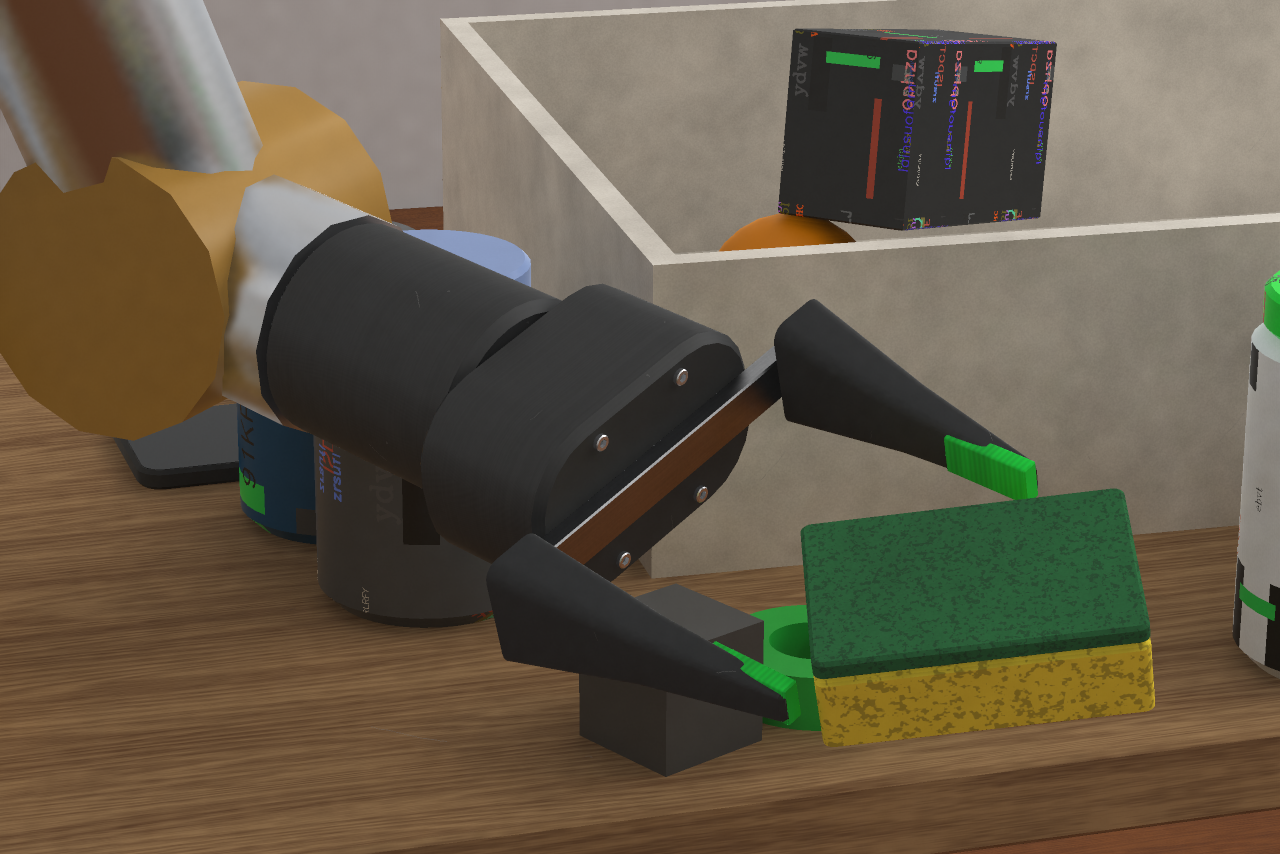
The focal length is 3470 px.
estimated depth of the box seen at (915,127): 55 inches.
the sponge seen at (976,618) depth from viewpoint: 35 inches.
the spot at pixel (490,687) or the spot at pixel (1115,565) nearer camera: The spot at pixel (1115,565).
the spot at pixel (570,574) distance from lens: 37 inches.
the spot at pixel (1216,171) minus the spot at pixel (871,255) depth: 18 inches.
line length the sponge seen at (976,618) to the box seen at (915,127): 21 inches.
